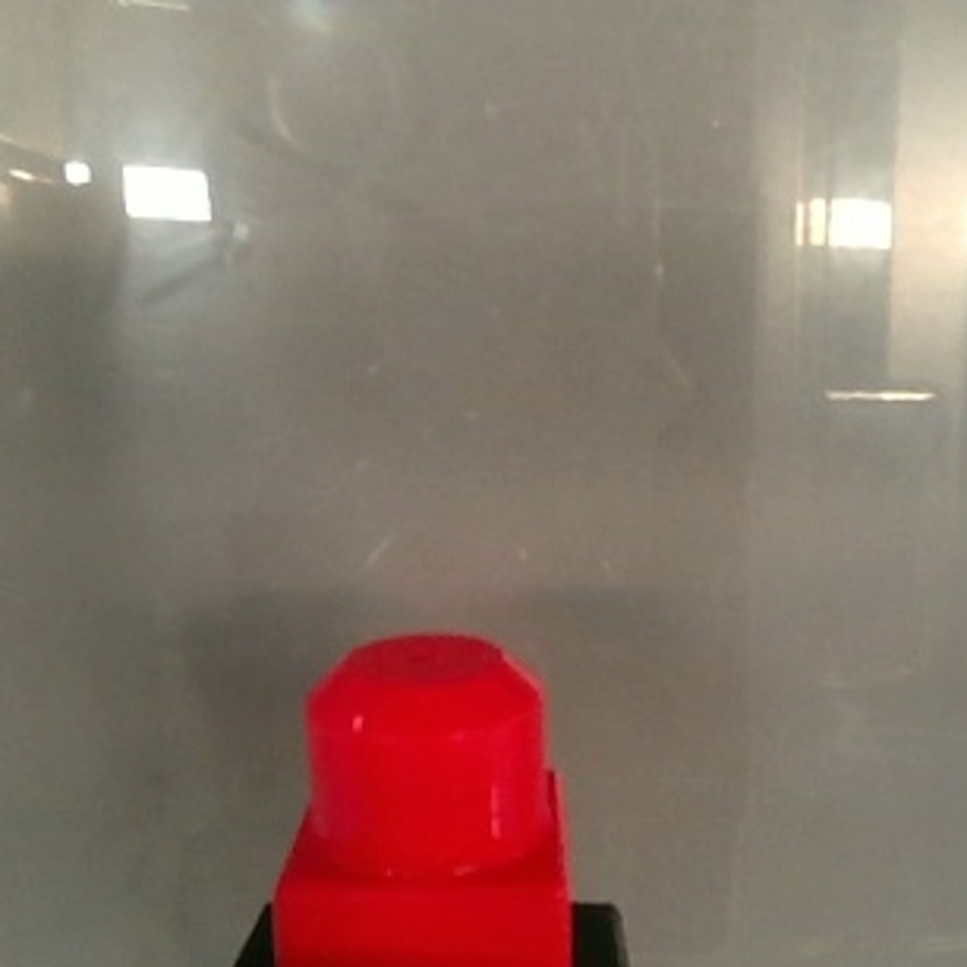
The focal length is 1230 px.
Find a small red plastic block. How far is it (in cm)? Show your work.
Location: (423, 918)
Edges: (274, 921), (567, 908)
Apparent span = √((567 - 274)² + (921 - 908)²) = 293 px
Real span ≈ 3.0 cm
Depth = focal length × real span / apparent span = 1230 × 3.0 / 293 = 12.6 cm
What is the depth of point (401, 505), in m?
0.17
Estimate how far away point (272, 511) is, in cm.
17.0
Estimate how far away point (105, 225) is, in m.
0.16
